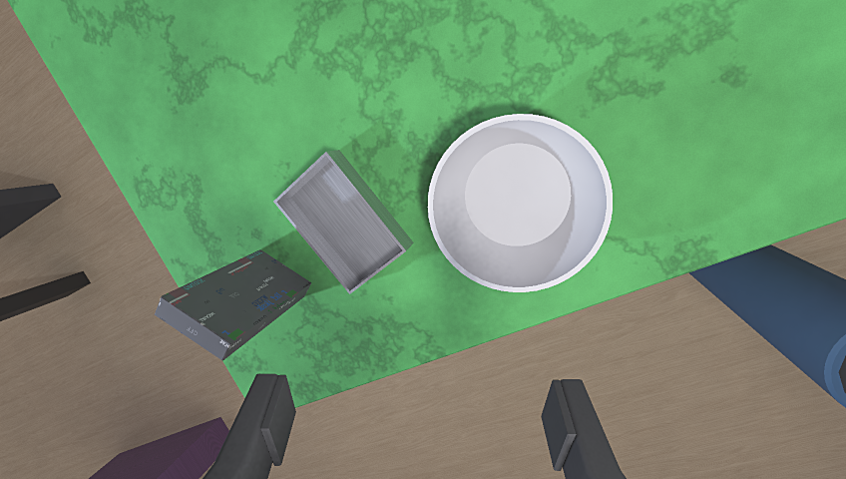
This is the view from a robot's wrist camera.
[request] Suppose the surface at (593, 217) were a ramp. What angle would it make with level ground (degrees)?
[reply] 74 degrees
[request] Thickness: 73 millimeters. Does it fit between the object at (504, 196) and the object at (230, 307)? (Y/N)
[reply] Y
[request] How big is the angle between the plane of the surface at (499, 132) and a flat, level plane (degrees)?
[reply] 72 degrees
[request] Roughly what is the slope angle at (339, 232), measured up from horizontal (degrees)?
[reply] 0 degrees
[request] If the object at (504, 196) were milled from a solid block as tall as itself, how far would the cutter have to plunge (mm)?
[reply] 57 millimeters
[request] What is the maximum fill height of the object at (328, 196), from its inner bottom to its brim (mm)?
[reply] 27 millimeters
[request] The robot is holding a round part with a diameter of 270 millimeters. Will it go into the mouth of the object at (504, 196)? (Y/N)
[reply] N
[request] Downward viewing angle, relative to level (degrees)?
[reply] 71 degrees
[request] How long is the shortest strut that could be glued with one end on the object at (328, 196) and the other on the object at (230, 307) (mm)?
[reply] 43 millimeters
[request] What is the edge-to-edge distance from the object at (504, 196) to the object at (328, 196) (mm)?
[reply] 43 millimeters
